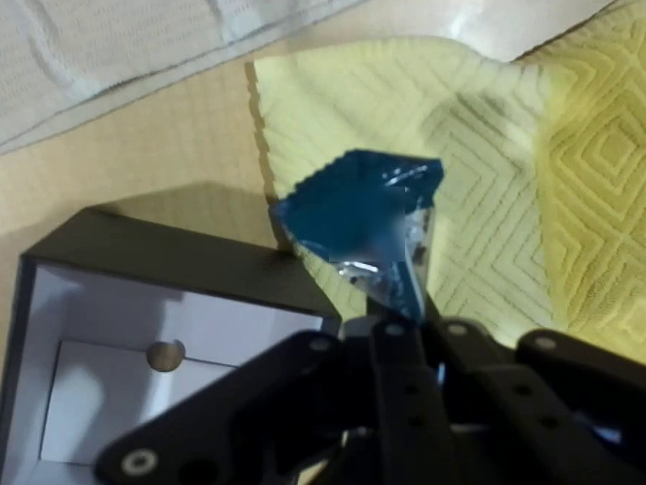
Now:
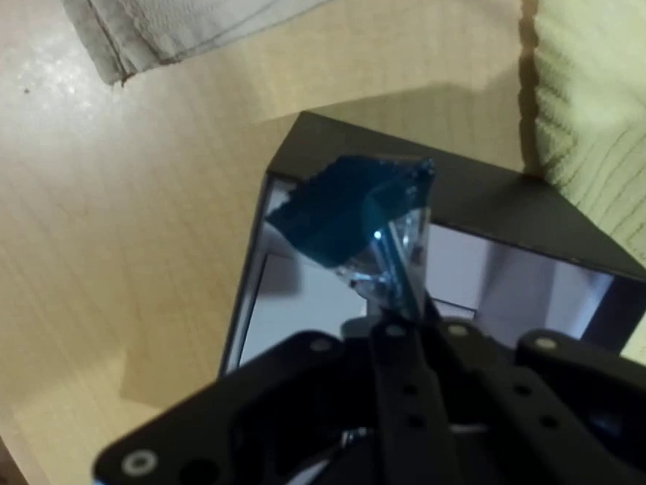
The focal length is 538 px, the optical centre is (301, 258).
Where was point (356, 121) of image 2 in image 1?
[133, 214]
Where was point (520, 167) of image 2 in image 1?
[274, 244]
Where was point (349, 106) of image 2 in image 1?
[126, 202]
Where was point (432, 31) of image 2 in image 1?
[187, 141]
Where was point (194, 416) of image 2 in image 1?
on the gripper
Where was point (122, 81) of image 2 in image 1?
out of view
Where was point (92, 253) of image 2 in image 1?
out of view
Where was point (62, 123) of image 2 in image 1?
out of view
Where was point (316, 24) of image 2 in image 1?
[88, 136]
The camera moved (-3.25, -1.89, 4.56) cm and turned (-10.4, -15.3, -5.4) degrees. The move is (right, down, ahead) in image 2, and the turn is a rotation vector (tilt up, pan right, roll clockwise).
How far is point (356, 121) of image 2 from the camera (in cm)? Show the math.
In image 1: (133, 214)
Lens distortion: small
Without the rotation = (133, 214) rotated by (10.4, 15.3, 5.4) degrees = (288, 108)
Disparity in x = 288 - 356 = -68 px
Pixels from centre = 288 - 301 = -13 px
Depth = (focal length * move right - pixels from centre * move ahead) / disparity = (538 * (-3.25) - (-13) * 4.56) / (-68) = (-1748.5 - (-59.28)) / (-68) = -1689.22 / (-68) = 24.8 cm
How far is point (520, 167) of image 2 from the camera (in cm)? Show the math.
In image 1: (274, 244)
Lens distortion: small
Without the rotation = (274, 244) rotated by (10.4, 15.3, 5.4) degrees = (427, 147)
Disparity in x = 427 - 520 = -93 px
Pixels from centre = 427 - 301 = 126 px
Depth = (focal length * move right - pixels from centre * move ahead) / disparity = (538 * (-3.25) - 126 * 4.56) / (-93) = (-1748.5 - 574.56) / (-93) = -2323.06 / (-93) = 25.0 cm
